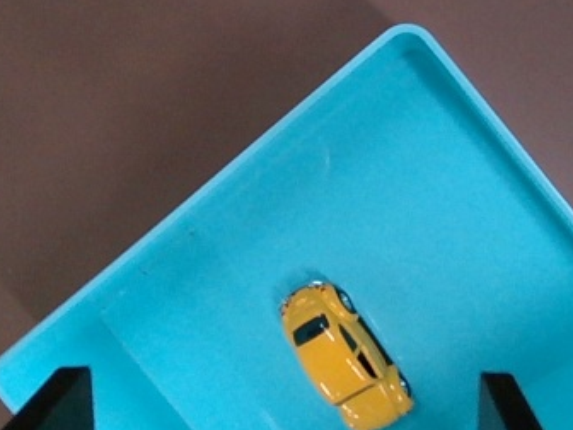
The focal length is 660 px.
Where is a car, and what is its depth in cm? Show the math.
Position in the image: (347, 357)
Edge pixels: (295, 290), (387, 423)
Size in the image = √((387 − 295)² + (423 − 290)²) = 162 px
Actual size ≈ 10.3 cm
Distance = focal length × actual size ÷ size in the image = 660 × 10.3 ÷ 162 = 42.0 cm
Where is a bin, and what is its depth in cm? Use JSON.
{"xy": [502, 248], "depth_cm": 41.7}
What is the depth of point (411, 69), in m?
0.409
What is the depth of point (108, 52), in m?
0.441
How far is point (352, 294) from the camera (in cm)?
44.0
